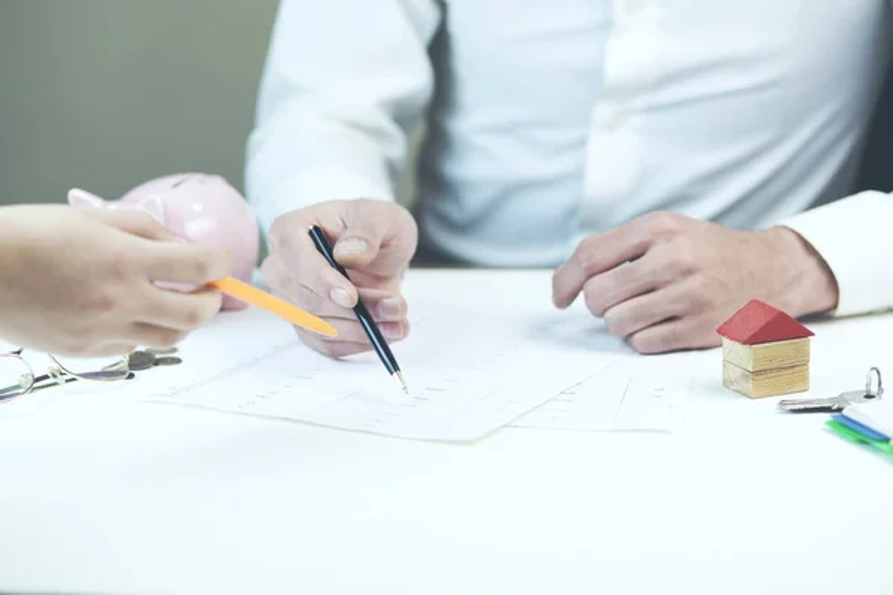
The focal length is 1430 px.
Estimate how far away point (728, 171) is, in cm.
131.7
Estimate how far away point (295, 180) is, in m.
1.24
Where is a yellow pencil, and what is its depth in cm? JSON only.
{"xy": [273, 305], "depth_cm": 83.1}
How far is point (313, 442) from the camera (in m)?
0.84
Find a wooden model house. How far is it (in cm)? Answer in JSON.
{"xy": [764, 351], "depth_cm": 88.3}
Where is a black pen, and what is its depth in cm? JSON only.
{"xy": [362, 313], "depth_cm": 96.3}
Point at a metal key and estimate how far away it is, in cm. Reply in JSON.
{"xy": [837, 400], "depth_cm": 86.6}
